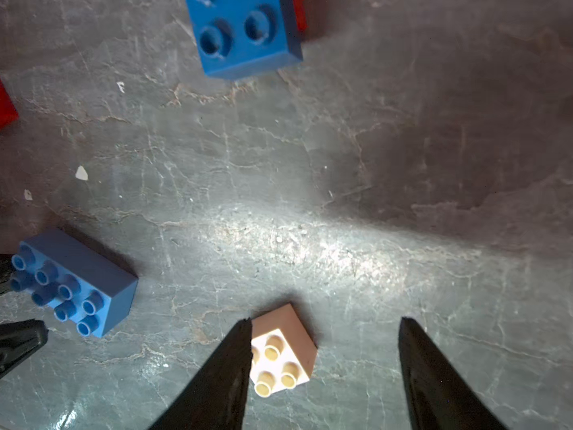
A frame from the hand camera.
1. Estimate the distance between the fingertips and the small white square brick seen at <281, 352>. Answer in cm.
5.7
